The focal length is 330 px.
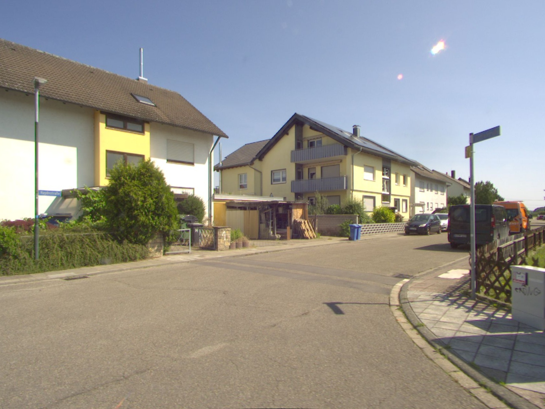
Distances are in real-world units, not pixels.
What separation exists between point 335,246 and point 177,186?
10564mm

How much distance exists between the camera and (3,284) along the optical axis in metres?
7.86

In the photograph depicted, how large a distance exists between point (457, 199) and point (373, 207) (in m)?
37.3

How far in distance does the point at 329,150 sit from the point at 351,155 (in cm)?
194

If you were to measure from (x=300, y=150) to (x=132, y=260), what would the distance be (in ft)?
74.1

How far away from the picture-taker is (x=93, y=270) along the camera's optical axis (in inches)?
380

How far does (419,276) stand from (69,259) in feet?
32.7

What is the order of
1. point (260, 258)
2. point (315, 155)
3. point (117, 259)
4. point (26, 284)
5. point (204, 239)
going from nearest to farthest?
1. point (26, 284)
2. point (117, 259)
3. point (260, 258)
4. point (204, 239)
5. point (315, 155)

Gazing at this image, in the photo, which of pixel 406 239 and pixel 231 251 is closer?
pixel 231 251

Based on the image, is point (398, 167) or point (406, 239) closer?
point (406, 239)

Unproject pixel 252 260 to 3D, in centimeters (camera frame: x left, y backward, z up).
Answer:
(71, -1176, -189)

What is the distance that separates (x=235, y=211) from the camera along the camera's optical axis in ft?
75.2

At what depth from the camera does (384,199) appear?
34.2 meters

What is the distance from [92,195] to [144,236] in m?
4.72

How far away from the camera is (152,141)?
1982 centimetres

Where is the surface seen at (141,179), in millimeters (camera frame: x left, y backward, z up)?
(4614, -11896, 868)

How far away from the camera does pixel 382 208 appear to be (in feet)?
95.0

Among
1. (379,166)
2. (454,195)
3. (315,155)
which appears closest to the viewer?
(315,155)

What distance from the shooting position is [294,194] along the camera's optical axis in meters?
32.7

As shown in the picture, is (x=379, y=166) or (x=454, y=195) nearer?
(x=379, y=166)

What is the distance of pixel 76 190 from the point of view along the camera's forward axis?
576 inches

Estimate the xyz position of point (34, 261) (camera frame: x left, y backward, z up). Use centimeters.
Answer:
(663, -936, -152)

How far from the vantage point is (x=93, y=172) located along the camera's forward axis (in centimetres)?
1737
